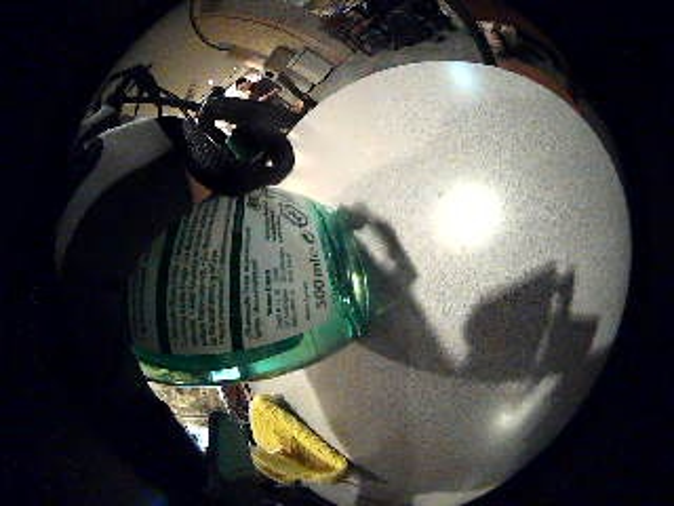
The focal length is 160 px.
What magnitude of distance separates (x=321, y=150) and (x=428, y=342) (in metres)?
0.145

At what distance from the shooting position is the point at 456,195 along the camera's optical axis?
0.049 metres

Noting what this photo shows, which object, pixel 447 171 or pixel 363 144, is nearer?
pixel 447 171

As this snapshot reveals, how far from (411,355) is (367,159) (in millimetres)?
99

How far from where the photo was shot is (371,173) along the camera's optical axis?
8.0 cm

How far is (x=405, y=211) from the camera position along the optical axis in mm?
64

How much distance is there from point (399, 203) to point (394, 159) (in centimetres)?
2.4

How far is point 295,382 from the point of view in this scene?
0.110 metres

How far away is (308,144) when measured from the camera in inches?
5.45

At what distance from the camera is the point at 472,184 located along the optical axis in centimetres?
4.4

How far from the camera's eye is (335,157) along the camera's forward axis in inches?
4.12

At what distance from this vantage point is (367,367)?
6.6 cm

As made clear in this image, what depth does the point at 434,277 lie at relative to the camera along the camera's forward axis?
0.170 ft

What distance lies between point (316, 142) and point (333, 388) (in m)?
0.191

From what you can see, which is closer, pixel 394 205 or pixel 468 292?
pixel 468 292

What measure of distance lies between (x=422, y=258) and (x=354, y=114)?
107mm

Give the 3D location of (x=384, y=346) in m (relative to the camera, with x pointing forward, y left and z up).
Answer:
(0.063, -0.019, -0.047)

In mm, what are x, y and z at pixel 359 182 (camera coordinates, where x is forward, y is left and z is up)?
(86, -10, 35)

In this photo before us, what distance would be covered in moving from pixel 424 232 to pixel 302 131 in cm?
17.6

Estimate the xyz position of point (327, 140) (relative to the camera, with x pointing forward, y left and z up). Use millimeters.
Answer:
(116, 12, 85)

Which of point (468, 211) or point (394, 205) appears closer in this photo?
point (468, 211)
